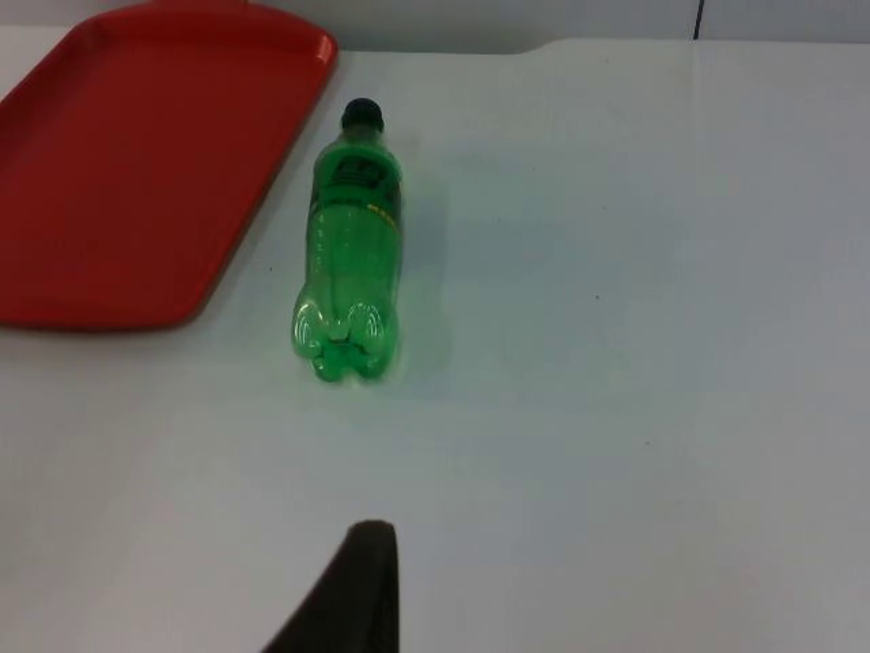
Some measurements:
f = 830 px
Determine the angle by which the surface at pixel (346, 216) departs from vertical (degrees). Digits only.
81
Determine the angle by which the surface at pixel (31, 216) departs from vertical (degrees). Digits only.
90
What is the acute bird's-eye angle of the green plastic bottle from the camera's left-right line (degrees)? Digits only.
89
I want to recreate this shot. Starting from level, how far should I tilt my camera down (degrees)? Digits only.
48
